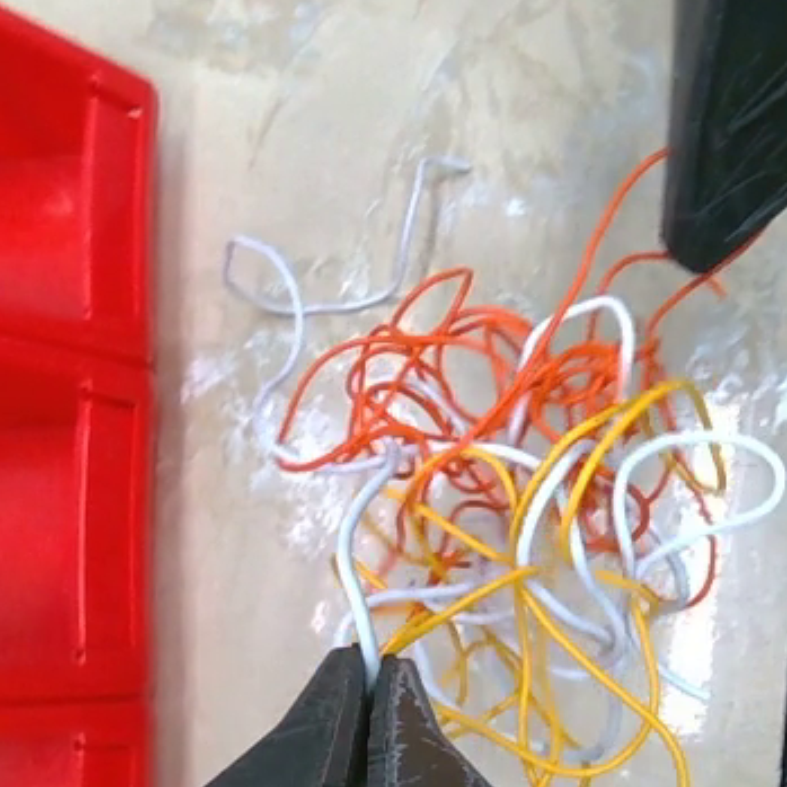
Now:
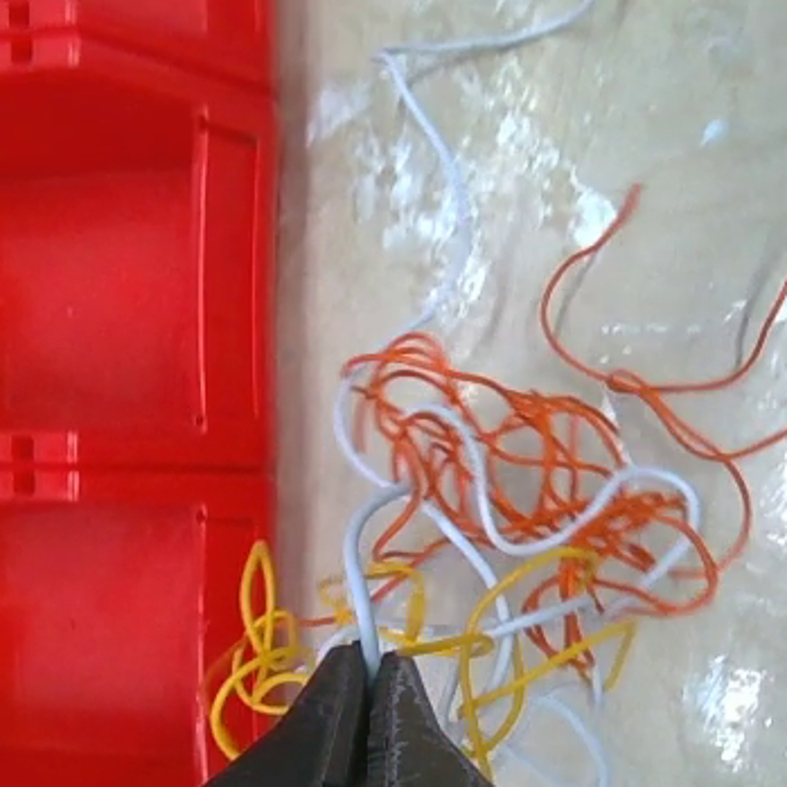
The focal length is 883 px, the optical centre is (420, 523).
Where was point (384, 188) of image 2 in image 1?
[250, 438]
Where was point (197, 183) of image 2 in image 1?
[79, 443]
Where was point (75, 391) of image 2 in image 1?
out of view
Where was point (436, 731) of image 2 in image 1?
on the gripper
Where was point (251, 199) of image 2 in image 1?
[129, 454]
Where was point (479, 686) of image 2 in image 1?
out of view
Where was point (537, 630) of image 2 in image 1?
out of view
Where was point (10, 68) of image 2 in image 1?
out of view
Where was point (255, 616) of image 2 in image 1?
out of view
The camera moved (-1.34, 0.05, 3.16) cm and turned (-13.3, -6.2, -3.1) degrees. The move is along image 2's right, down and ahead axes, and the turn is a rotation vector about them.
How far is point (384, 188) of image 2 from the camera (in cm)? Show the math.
Match in image 1: (250, 438)
Lens distortion: small
Corrected for the turn = (250, 438) rotated by (13.3, 6.2, 3.1) degrees = (352, 218)
Disparity in x = 352 − 384 = -32 px
Pixels from centre = 352 − 420 = -68 px
Depth = (focal length × move right − pixels from centre × move ahead) / disparity = (883 × (-1.34) − (-68) × 3.16) / (-32) = (-1183.22 − (-214.88)) / (-32) = -968.34 / (-32) = 30.3 cm
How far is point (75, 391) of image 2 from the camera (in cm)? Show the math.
Match in image 1: out of view, so can't triangulate
Depth by eye ≈ 33.1 cm
